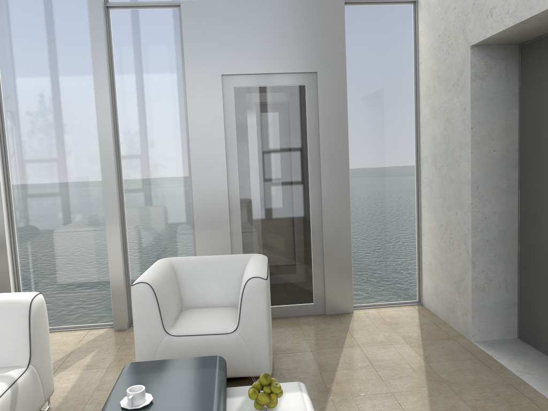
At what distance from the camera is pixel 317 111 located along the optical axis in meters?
4.04

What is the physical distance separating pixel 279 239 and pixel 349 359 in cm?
125

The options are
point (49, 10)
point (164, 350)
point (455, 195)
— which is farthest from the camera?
point (49, 10)

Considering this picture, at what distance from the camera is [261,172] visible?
405 centimetres

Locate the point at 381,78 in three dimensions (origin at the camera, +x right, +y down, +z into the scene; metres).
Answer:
(0.94, -1.11, 4.16)

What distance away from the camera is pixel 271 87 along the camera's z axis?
400 cm

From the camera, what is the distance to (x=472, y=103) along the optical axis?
3297 millimetres

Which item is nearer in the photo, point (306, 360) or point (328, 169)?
point (306, 360)

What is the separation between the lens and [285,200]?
4097 millimetres

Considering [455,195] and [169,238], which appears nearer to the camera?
[455,195]

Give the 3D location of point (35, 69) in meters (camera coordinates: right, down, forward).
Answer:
(-1.96, -1.12, 3.89)

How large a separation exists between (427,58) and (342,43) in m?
0.72

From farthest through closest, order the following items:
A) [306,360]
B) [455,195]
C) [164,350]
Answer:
[455,195] > [306,360] > [164,350]

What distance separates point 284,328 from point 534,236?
78.3 inches

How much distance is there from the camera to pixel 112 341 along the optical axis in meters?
3.78

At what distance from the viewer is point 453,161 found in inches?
142

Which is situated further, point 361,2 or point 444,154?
point 361,2

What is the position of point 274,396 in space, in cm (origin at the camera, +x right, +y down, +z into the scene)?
(0, 83, 206)

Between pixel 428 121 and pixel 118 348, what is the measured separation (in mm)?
3104

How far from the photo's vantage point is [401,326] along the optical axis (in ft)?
12.6

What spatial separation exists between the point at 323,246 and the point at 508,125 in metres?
1.72

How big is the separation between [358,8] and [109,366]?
3.47 m

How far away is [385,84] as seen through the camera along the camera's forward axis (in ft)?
13.7
